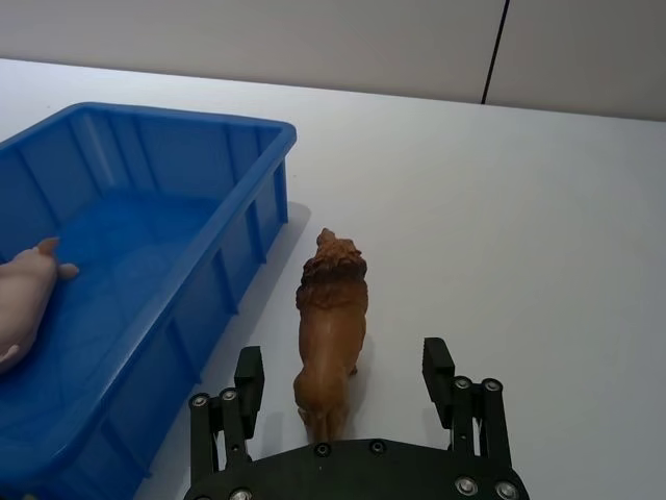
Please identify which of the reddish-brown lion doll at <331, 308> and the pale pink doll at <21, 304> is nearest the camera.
The reddish-brown lion doll is nearer the lens.
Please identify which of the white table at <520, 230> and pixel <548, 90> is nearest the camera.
The white table at <520, 230> is nearer the lens.
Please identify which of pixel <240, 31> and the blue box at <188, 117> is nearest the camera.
The blue box at <188, 117> is nearer the lens.
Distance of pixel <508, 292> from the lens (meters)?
I'd estimate 0.262 m.
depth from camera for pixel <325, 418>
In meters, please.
Looks like 0.157 m.
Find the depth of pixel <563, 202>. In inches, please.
Maybe 13.1 in.
